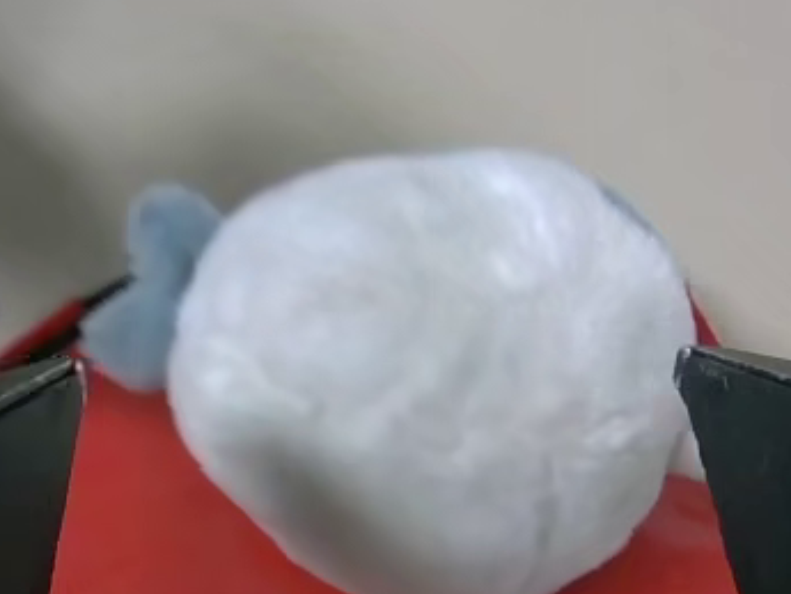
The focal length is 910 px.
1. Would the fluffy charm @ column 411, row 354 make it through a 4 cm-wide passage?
No.
